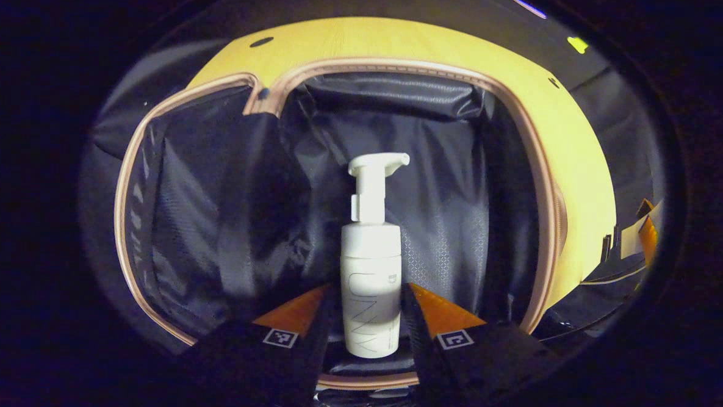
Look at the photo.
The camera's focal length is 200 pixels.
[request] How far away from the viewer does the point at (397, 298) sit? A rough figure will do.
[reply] 4 in or so.
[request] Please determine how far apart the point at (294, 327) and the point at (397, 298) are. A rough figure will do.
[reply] About 3 in, straight-line.
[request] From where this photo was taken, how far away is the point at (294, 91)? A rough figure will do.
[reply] 6 in from the camera.
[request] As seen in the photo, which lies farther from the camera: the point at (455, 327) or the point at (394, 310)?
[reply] It would be the point at (394, 310).
